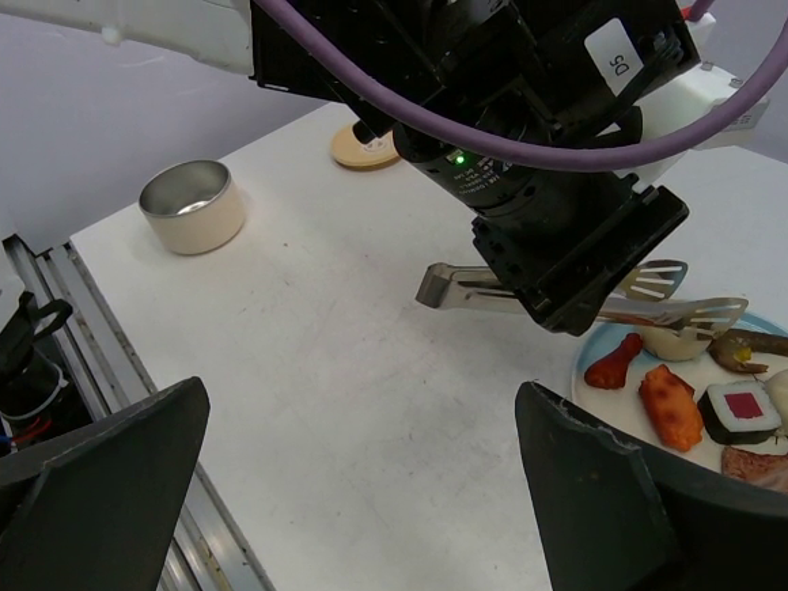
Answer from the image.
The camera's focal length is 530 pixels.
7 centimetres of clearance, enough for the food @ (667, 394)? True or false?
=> true
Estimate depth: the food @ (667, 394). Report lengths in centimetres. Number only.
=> 41.2
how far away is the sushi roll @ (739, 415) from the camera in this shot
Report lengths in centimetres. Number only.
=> 38.8
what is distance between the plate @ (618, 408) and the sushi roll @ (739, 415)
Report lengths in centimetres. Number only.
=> 8.5
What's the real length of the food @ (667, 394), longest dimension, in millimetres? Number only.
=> 69
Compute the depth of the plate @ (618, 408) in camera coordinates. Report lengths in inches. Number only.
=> 17.3
